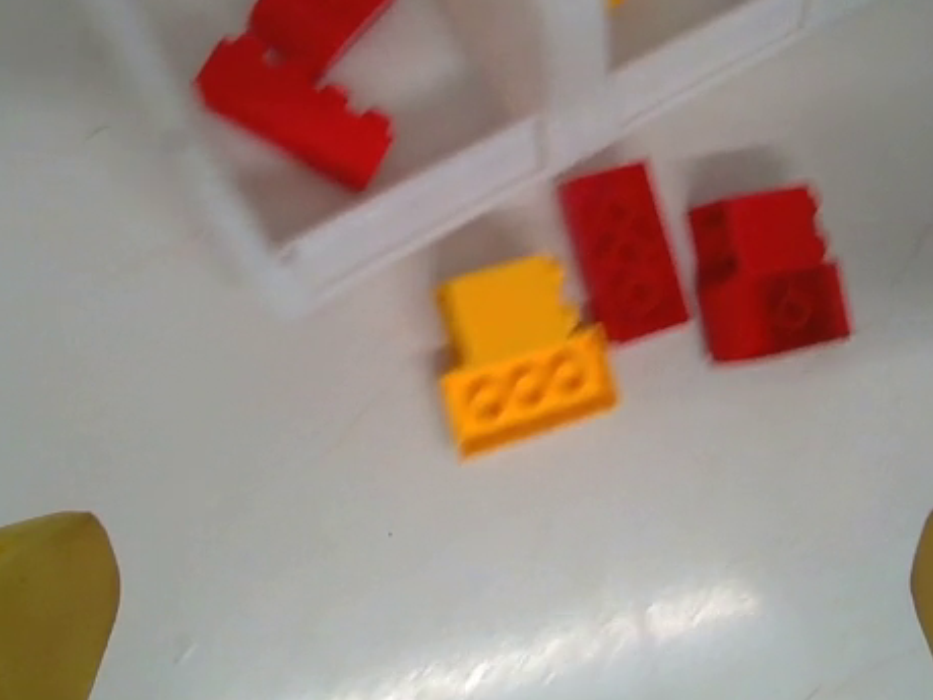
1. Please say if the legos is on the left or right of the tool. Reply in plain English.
In this image, the legos sits on the gripper's right.
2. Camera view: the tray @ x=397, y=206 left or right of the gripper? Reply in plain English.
The tray lies to the gripper's left.
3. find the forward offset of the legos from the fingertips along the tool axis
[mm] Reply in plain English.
Moving straight along its axis, the tool tip reaches the level of the legos after 202mm.
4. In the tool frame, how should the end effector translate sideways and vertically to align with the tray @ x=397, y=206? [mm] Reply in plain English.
The alignment correction needed for the tray @ x=397, y=206 in the tool frame is 36mm left and 26mm down.
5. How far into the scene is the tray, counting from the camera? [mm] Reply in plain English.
The depth of the tray is 260mm.
